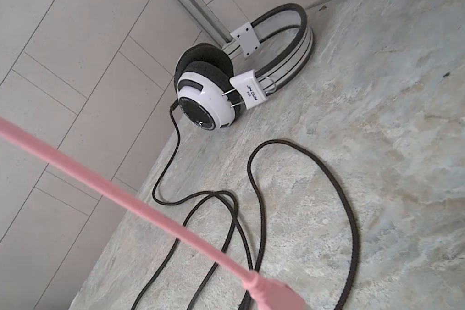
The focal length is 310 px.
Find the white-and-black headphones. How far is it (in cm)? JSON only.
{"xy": [214, 94], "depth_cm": 42.6}
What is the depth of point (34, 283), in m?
0.656
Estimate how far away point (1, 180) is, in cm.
59.2
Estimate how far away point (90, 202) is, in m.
0.672
